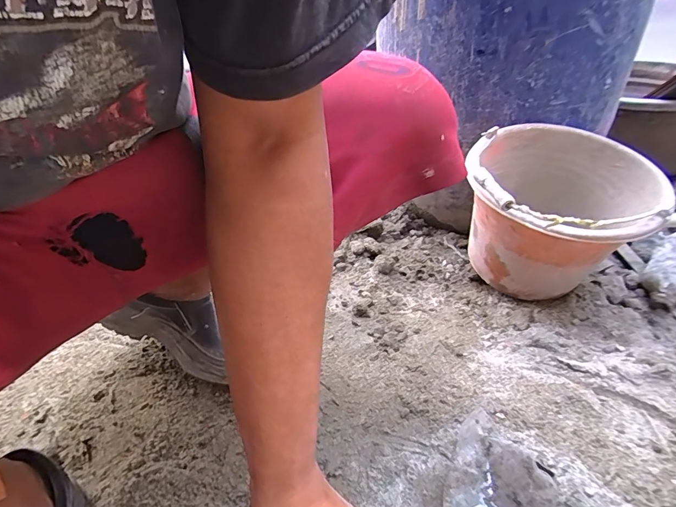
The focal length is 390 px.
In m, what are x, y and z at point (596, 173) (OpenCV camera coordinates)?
(0.428, -0.132, 0.651)

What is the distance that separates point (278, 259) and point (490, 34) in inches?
23.71

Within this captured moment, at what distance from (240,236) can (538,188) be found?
25.46 inches

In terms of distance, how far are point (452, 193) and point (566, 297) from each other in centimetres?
29.5

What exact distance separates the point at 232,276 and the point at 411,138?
183 millimetres

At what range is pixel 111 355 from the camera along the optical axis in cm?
61.0

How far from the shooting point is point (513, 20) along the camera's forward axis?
0.627 metres

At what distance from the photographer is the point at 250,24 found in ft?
0.609

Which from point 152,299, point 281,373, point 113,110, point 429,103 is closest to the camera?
point 113,110

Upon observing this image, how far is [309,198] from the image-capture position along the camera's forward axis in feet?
0.834

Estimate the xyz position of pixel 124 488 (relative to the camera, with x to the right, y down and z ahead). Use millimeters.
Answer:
(-232, 255, 429)

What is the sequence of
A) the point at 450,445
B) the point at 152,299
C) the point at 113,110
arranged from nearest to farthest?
the point at 113,110
the point at 450,445
the point at 152,299

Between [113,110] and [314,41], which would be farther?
[314,41]

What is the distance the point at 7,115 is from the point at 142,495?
42.4cm

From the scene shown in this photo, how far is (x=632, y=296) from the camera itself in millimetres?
649

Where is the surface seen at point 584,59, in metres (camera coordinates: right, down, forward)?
(0.406, -0.319, 0.647)

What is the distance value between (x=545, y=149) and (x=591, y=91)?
0.417 ft

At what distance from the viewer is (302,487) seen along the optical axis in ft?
0.875

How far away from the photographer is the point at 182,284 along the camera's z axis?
1.733 ft

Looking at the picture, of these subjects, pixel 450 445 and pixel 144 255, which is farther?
pixel 450 445

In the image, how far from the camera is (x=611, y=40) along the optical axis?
64.5cm

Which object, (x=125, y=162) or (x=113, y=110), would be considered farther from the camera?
(x=125, y=162)

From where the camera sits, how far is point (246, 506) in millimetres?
427
